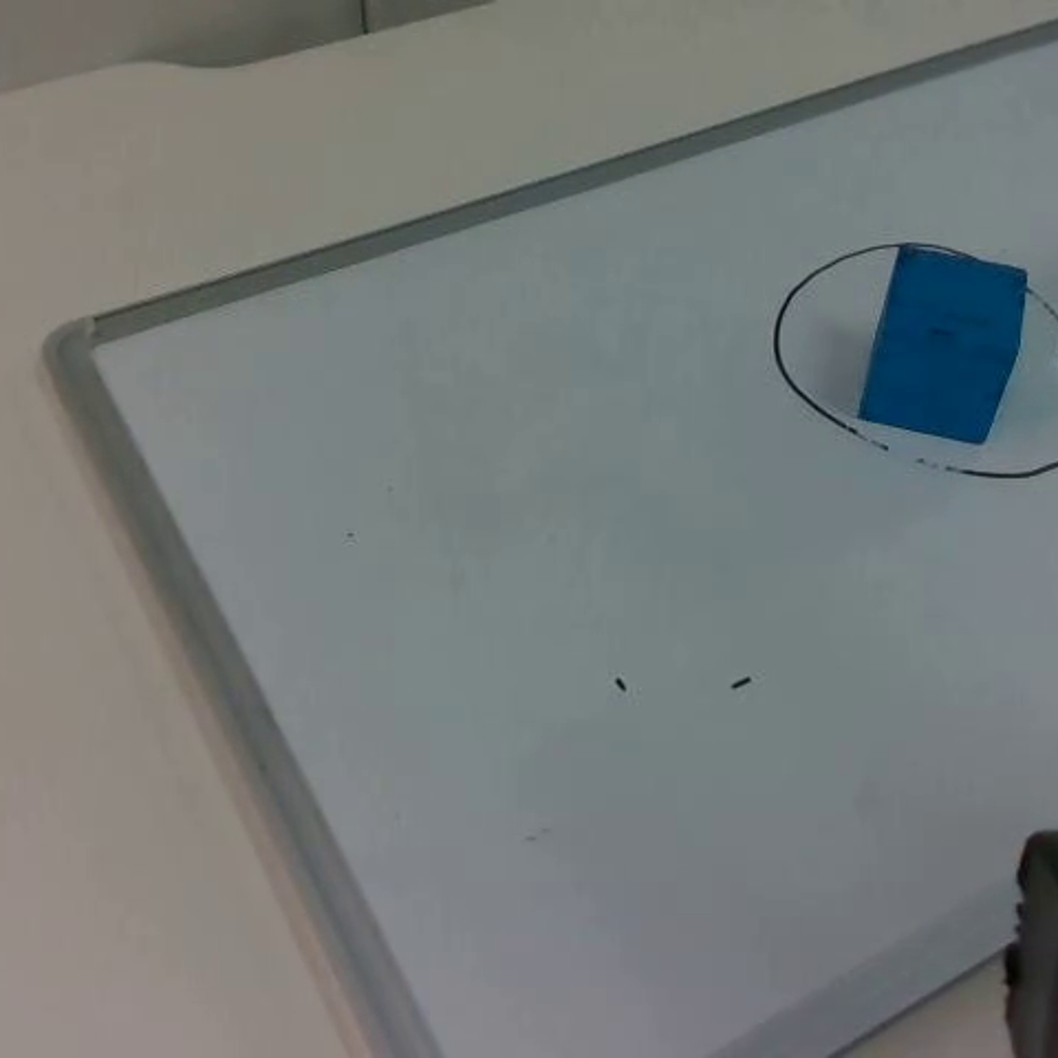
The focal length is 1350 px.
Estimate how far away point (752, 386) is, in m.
0.549
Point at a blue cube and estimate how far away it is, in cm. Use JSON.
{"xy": [951, 320], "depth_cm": 49.8}
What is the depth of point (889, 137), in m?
0.668
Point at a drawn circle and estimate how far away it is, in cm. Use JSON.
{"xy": [931, 452], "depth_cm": 52.7}
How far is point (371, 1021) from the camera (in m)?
0.378
